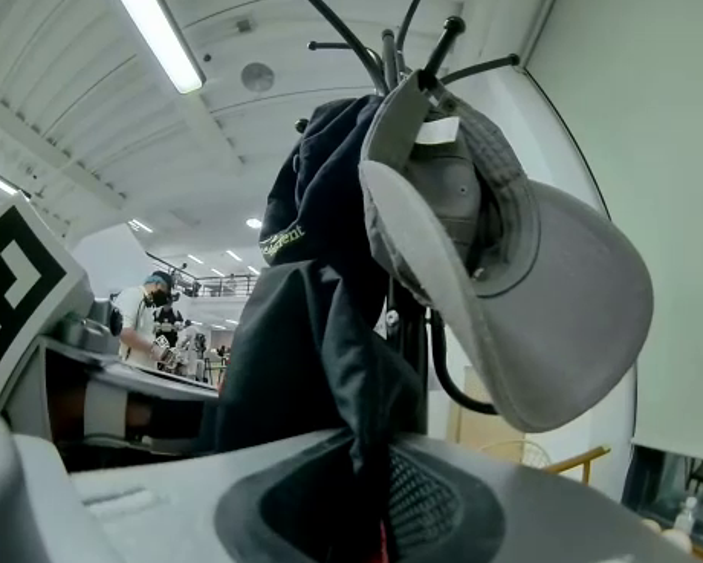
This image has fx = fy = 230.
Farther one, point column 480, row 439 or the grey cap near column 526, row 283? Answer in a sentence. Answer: Point column 480, row 439 lies farther out.
